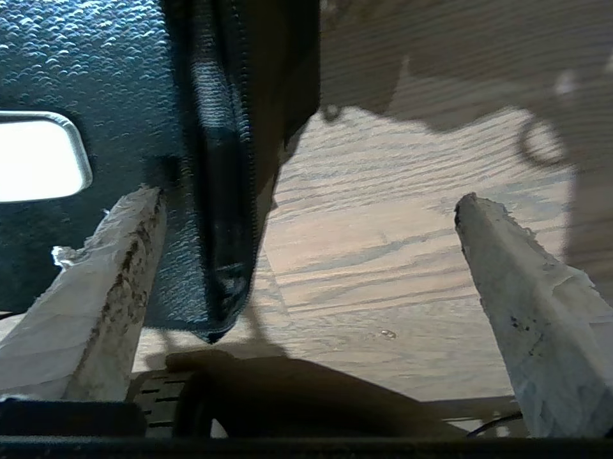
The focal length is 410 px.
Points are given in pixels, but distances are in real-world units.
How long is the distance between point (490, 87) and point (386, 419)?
1.450 feet

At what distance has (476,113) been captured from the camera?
0.27m

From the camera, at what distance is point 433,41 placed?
0.24m

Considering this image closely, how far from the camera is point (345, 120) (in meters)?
0.27

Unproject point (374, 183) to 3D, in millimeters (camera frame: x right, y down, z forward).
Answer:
(48, -33, 303)

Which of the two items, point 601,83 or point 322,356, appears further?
point 322,356

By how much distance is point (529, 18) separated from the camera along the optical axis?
235mm

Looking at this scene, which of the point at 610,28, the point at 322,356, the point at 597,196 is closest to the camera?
the point at 610,28

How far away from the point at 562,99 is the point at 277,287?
255 mm

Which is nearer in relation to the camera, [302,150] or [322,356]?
[302,150]

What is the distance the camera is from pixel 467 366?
1.525ft

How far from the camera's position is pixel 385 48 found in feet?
0.80

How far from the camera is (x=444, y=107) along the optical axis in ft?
0.88

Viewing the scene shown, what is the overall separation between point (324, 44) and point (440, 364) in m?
0.37

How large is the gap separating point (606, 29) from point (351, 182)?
0.17m

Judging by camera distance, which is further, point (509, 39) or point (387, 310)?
point (387, 310)

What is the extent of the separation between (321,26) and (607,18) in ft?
0.51

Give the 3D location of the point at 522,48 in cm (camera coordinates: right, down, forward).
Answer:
(12.4, -10.4, 24.5)

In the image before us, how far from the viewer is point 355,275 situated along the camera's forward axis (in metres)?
0.37

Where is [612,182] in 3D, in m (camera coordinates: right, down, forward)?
(0.217, -0.033, 0.306)

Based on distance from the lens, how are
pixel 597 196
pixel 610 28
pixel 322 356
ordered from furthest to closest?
pixel 322 356, pixel 597 196, pixel 610 28

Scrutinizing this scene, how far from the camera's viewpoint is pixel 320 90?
257 mm

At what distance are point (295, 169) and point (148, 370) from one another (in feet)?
1.07
